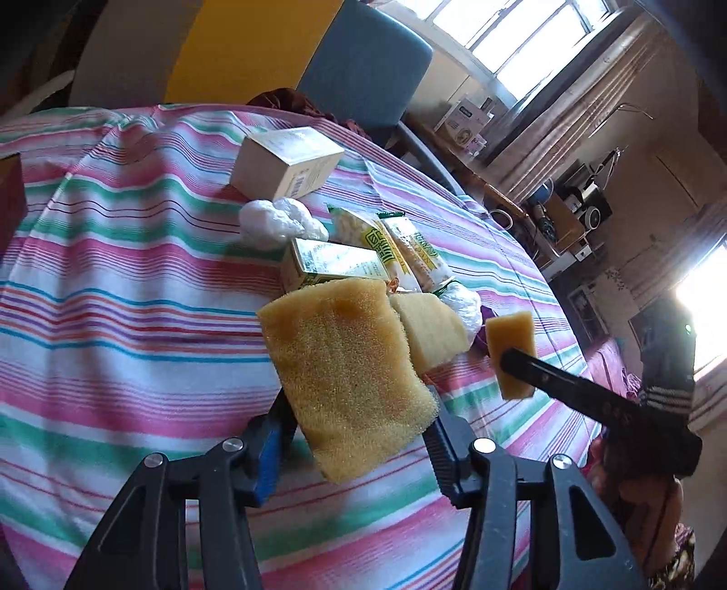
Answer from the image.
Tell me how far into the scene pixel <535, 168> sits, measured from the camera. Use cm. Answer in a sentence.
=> Measured from the camera, pixel <535, 168> is 118.9 cm away.
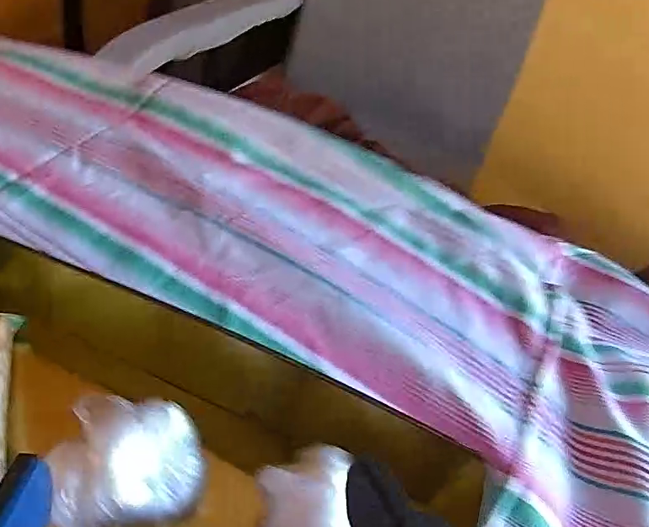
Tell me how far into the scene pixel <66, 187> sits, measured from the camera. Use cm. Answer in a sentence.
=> Measured from the camera, pixel <66, 187> is 30.6 cm away.
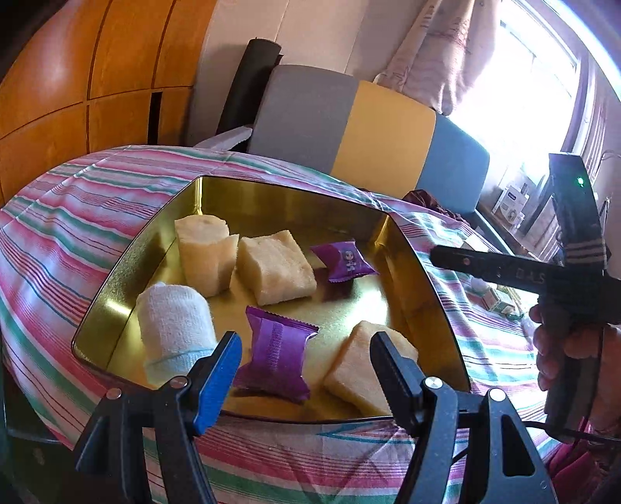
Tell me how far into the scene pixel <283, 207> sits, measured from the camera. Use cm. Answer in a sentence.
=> Measured from the camera, pixel <283, 207> is 31.8 cm away.
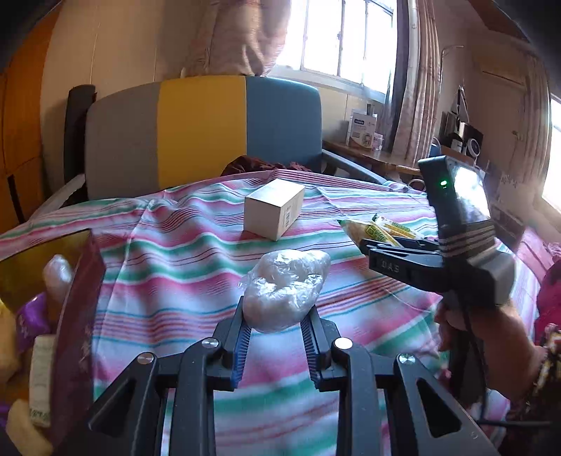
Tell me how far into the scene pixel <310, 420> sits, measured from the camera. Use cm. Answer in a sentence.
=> Measured from the camera, pixel <310, 420> is 10.3 cm away.
